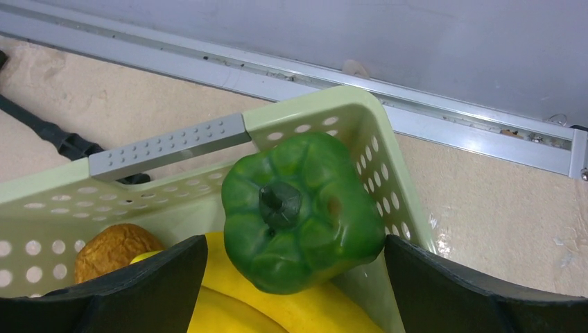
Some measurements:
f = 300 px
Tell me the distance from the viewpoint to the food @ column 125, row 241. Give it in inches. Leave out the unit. 7.2
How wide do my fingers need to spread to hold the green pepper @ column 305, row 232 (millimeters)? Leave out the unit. 66
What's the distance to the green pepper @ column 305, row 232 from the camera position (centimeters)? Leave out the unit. 12.2
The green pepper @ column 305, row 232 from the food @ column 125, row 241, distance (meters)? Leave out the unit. 0.125
